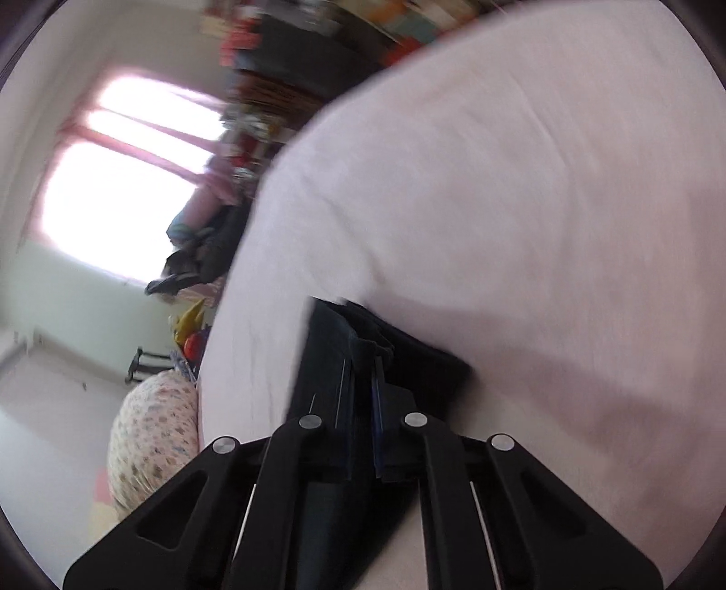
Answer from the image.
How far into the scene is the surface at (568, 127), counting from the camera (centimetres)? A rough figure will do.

approximately 11 centimetres

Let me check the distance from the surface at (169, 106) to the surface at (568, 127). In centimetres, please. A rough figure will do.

approximately 275 centimetres

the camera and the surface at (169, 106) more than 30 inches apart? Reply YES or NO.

YES

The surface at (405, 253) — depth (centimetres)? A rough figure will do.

approximately 21 centimetres

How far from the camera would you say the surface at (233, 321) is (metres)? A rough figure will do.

approximately 0.72 metres

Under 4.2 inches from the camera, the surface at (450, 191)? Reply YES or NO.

NO

